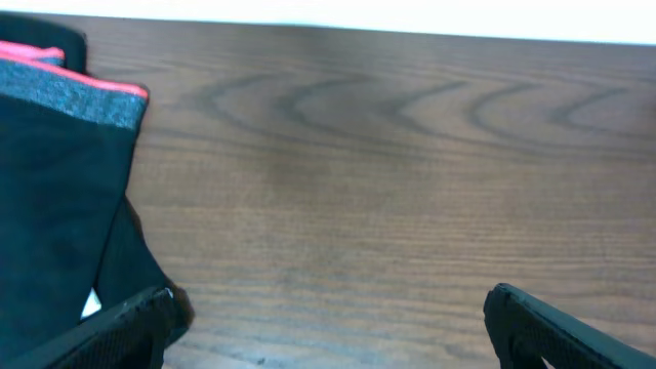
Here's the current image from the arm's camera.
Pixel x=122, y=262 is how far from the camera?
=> Maybe 0.286 metres.
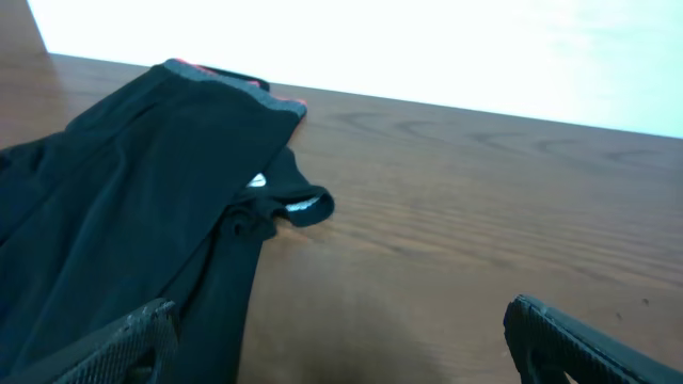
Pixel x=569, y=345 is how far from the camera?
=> Maybe 0.070 metres.
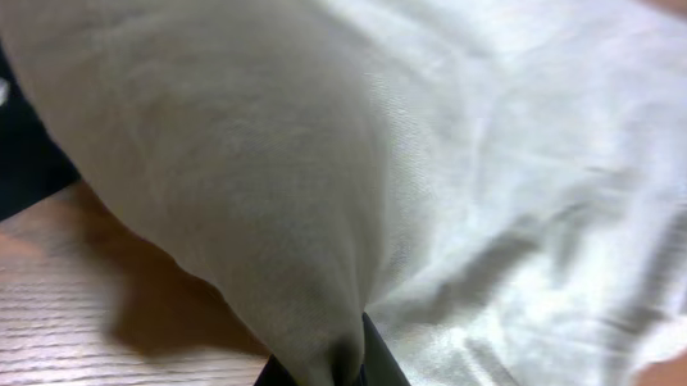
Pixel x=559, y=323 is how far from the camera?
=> Maybe 0.265 metres.
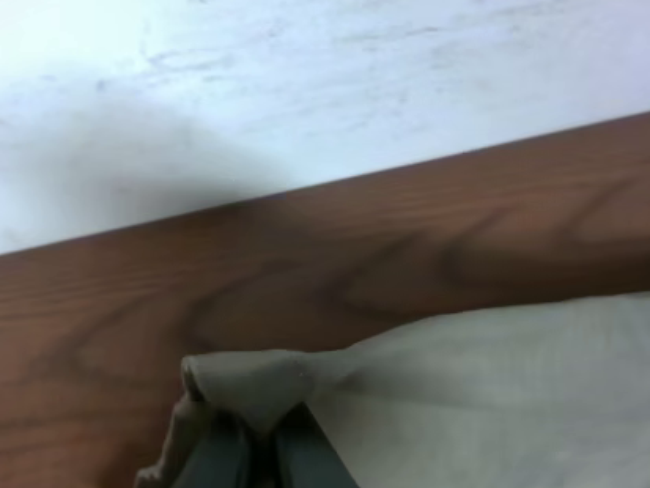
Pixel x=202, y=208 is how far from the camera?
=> Maybe 0.418 metres.
